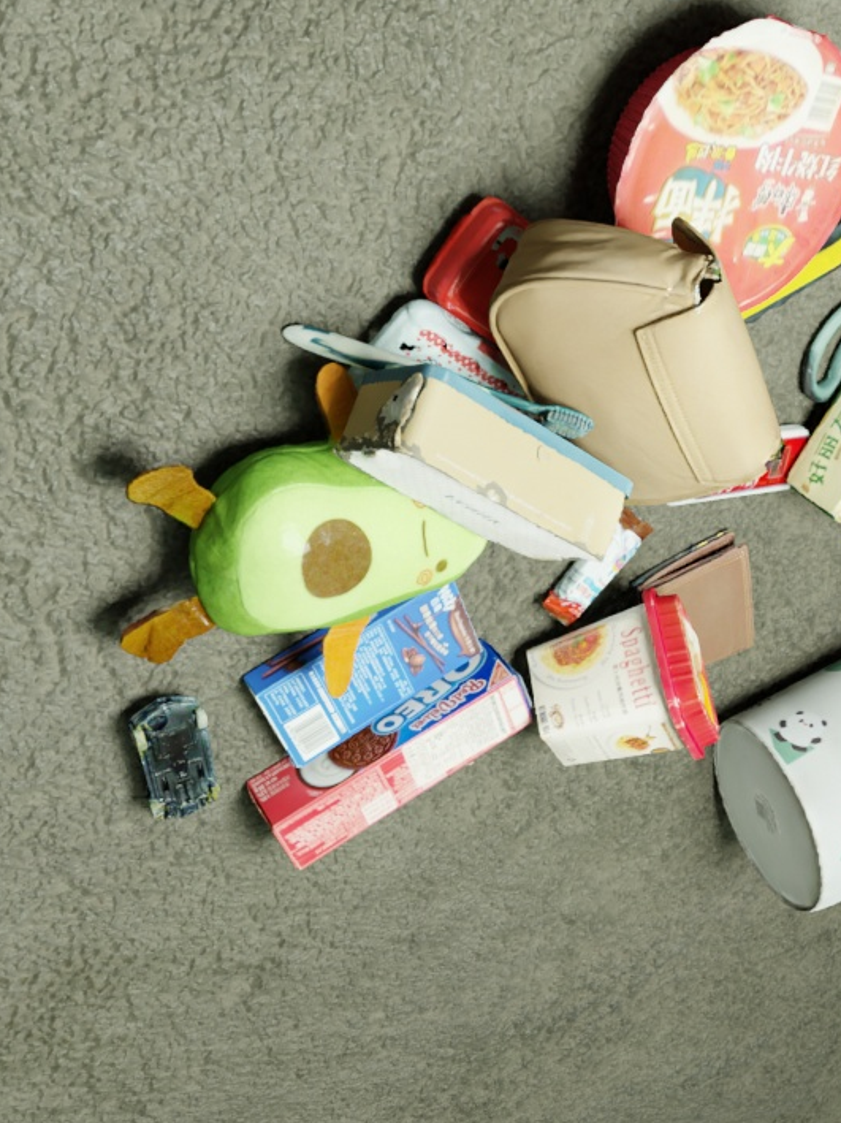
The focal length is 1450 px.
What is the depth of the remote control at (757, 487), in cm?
112.7
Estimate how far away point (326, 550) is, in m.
0.853
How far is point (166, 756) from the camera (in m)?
0.951
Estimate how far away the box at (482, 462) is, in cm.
87.2
